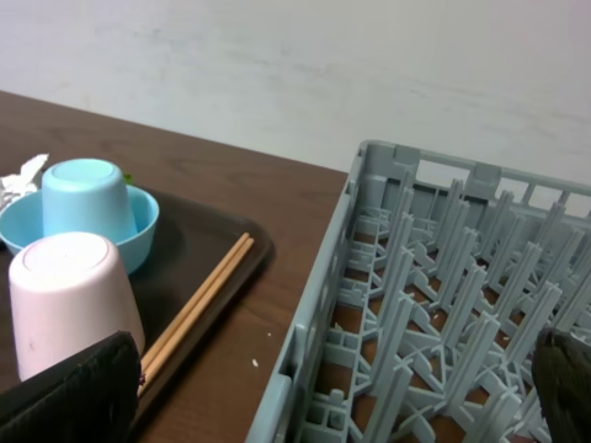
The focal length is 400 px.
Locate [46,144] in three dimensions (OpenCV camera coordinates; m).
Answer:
(-0.342, -0.106, 0.576)

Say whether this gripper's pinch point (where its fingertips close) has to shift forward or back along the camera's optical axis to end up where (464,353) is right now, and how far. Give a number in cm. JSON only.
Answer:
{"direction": "forward", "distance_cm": 15.5}

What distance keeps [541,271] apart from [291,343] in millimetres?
352

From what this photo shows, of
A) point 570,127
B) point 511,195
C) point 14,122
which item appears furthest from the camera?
point 14,122

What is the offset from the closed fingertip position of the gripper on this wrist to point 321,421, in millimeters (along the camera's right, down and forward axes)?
(9, 90, 152)

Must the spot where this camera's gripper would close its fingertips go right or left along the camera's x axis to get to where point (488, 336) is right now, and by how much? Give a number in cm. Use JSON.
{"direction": "right", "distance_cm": 10.9}

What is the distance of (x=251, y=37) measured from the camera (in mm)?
566

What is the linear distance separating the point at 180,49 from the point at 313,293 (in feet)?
1.70

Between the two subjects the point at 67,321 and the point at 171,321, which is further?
the point at 171,321

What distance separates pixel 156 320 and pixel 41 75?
59.1cm

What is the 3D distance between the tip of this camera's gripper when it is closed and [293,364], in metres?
0.11

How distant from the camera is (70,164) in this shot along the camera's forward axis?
335 millimetres

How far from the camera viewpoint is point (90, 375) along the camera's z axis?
0.267ft

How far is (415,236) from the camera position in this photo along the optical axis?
45.8 centimetres

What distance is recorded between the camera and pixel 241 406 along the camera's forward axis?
0.26 m

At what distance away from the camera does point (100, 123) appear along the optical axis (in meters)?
0.66

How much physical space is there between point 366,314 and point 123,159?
402 mm

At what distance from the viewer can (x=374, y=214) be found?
47.6 cm

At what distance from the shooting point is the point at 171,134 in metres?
0.66

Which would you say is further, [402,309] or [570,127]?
[570,127]

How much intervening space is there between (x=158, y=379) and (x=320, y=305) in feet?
0.39

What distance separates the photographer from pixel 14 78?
2.348ft

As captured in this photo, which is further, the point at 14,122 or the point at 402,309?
the point at 14,122

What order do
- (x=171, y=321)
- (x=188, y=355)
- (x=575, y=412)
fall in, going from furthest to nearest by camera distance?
(x=171, y=321)
(x=188, y=355)
(x=575, y=412)

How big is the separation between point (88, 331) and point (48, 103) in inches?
24.44

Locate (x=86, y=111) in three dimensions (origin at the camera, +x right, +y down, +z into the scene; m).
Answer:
(-0.352, -0.187, 0.703)

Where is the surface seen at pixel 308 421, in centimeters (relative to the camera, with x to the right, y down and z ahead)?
(0.9, 12.4, 24.8)
